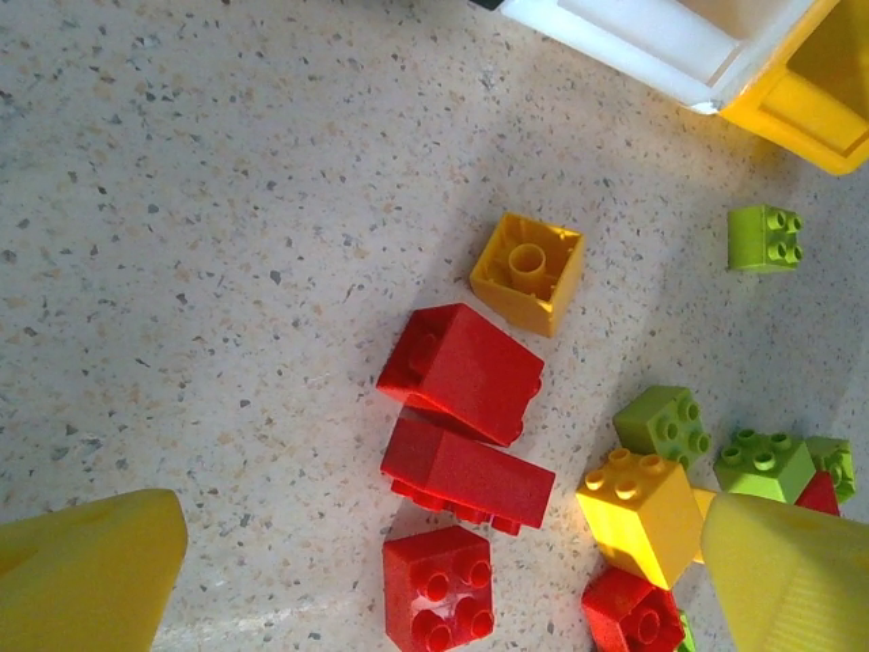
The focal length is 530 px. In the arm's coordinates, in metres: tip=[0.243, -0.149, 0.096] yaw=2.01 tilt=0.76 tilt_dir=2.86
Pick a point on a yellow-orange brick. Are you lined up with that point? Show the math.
Yellow-orange brick: pixel (638, 503)
Where the gripper would land if lowered straight down: (300, 450)
Offset right in the image: about 0.122 m
Offset up in the image: about -0.025 m
Image right, in the arm's axes = (cos(yaw), sin(yaw)) = (cos(2.01), sin(2.01)) = (-0.425, 0.905)
Image up, in the arm's axes = (-sin(yaw), cos(yaw)) = (-0.905, -0.425)
Move = offset right * image right + offset up * image up = 0.122 * (-0.425, 0.905) + (-0.025) * (-0.905, -0.425) = (-0.029, 0.121) m
New position = tip + move = (0.243, -0.149) + (-0.029, 0.121) = (0.214, -0.028) m
Length of the move = sqrt((-0.029)^2 + 0.121^2) = 0.124 m
Lined up (within 0.02 m)? 0.124 >= 0.02, so no
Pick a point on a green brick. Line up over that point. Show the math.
Green brick: pixel (659, 421)
Where the gripper would land if lowered straight down: (300, 450)
Offset right in the image: about 0.148 m
Offset up in the image: about 0.003 m
Image right, in the arm's axes = (cos(yaw), sin(yaw)) = (cos(2.01), sin(2.01)) = (-0.425, 0.905)
Image up, in the arm's axes = (-sin(yaw), cos(yaw)) = (-0.905, -0.425)
Move = offset right * image right + offset up * image up = 0.148 * (-0.425, 0.905) + 0.003 * (-0.905, -0.425) = (-0.066, 0.133) m
New position = tip + move = (0.243, -0.149) + (-0.066, 0.133) = (0.177, -0.016) m
Length of the move = sqrt((-0.066)^2 + 0.133^2) = 0.148 m
Already lined up (within 0.02 m)? 0.148 >= 0.02, so no
